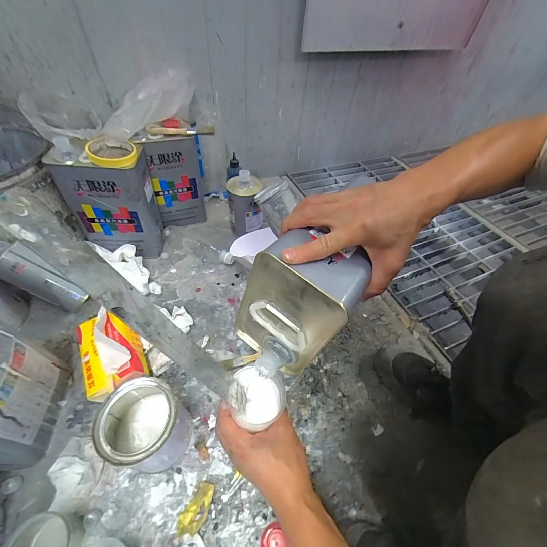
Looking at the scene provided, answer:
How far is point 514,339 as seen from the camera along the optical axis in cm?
22.1

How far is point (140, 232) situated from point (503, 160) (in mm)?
679

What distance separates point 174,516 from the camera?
394 mm

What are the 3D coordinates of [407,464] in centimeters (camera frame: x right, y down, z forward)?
(23.0, 32.9, 45.5)

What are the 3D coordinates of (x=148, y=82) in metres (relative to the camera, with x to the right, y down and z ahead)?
(-0.301, -0.458, 0.636)

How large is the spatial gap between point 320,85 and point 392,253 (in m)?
0.782

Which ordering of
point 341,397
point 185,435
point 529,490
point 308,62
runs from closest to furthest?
point 529,490 < point 185,435 < point 341,397 < point 308,62

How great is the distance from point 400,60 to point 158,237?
0.910m

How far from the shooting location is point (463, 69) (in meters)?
0.939

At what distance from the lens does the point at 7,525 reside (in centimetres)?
37.4

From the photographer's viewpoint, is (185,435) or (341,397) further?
(341,397)

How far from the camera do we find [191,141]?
634 millimetres

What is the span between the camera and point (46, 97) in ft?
1.940

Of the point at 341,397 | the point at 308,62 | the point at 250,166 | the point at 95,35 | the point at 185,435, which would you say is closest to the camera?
the point at 185,435

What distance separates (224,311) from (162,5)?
0.698 meters

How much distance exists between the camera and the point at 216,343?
1.877 feet

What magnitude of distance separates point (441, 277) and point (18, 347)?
91.7 cm

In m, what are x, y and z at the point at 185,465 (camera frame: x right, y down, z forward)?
(-0.145, 0.314, 0.433)

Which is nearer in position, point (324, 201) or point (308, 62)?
point (324, 201)

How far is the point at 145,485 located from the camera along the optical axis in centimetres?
41.5

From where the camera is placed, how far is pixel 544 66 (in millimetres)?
1103

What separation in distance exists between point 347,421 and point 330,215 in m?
0.411
